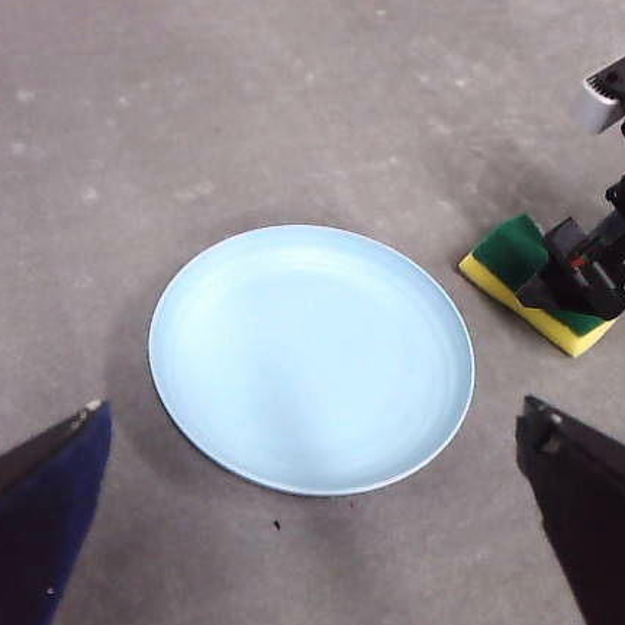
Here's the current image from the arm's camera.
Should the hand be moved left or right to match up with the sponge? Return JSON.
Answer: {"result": "right"}
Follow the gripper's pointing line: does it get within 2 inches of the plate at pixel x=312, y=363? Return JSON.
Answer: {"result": false}
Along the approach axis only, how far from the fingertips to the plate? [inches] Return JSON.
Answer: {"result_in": 10.4}
